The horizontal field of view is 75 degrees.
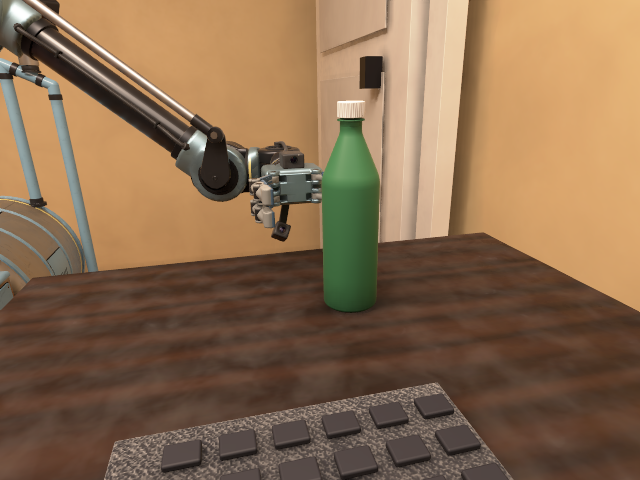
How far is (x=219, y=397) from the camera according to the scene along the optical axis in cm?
36.7

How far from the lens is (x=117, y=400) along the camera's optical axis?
36.5 centimetres

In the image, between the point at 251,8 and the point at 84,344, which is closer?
the point at 84,344

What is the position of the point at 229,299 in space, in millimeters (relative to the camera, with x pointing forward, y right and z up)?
(542, -117, -77)

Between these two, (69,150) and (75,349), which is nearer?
(75,349)

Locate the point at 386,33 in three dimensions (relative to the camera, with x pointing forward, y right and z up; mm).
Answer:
(1360, 215, 669)

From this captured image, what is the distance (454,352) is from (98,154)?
238.7 centimetres

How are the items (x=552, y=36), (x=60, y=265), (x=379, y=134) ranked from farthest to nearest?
1. (x=379, y=134)
2. (x=60, y=265)
3. (x=552, y=36)

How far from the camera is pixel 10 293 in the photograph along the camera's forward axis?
0.987 metres

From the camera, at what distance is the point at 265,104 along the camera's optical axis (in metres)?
2.426

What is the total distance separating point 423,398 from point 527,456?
0.080 m

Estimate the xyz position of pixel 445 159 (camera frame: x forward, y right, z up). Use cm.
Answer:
(121.2, 36.2, 23.2)

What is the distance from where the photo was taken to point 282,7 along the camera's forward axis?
2.288 metres

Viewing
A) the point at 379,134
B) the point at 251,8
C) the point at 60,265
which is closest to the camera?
the point at 60,265

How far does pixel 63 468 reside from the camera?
0.982ft

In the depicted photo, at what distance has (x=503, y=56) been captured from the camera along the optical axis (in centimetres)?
109.5

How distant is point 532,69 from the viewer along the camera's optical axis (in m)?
1.000

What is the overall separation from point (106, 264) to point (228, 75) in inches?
51.84

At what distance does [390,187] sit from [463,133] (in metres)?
0.290

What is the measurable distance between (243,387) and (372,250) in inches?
8.05

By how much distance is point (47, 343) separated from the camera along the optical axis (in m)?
0.452

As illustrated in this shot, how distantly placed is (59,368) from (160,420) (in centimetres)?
14.3

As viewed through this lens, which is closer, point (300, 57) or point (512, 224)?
point (512, 224)
